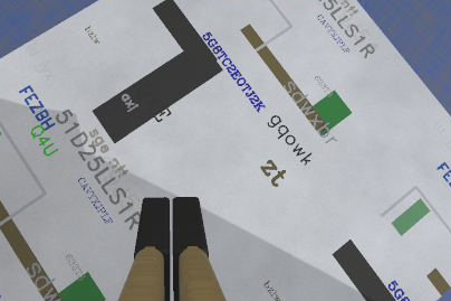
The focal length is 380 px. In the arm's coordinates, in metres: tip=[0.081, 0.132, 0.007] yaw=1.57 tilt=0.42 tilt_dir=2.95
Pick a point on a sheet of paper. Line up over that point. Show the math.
Sheet of paper: pixel (127, 113)
Spot straight below the gripper: (159, 211)
Gap right in the picture ≈ -0.014 m
Gap up in the picture ≈ 0.046 m
Picture right, in the arm's axes = (cos(yaw), sin(yaw)) = (cos(1.57), sin(1.57)) = (0.001, 1.000)
Picture up, in the arm's axes = (-sin(yaw), cos(yaw)) = (-1.000, 0.001)
Move = gap right * picture right + gap up * picture up = -0.014 * (0.001, 1.000) + 0.046 * (-1.000, 0.001) = (-0.046, -0.014) m
New position = tip + move = (0.081, 0.132) + (-0.046, -0.014) = (0.035, 0.118) m
Distance to move = sqrt((-0.046)^2 + (-0.014)^2) = 0.048 m
Lined up to begin with (within 0.02 m)? 0.048 >= 0.02, so no
